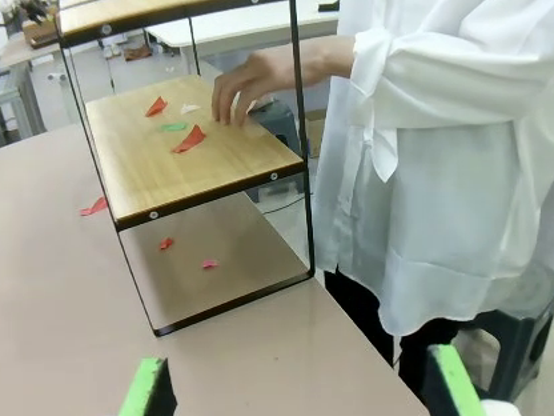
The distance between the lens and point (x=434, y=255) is 568mm.
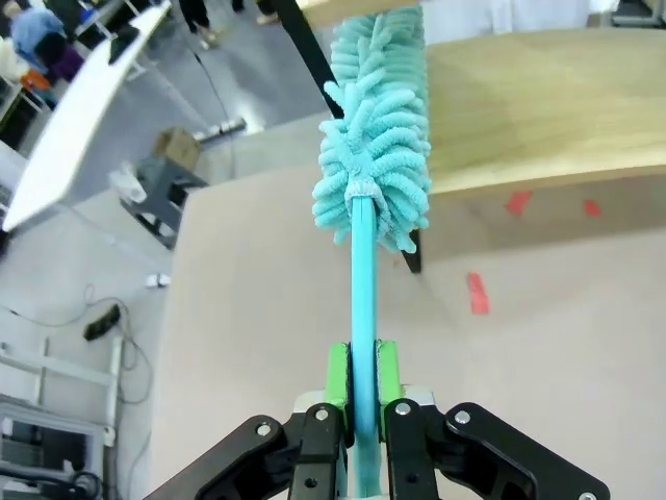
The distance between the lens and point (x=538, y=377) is 346mm.
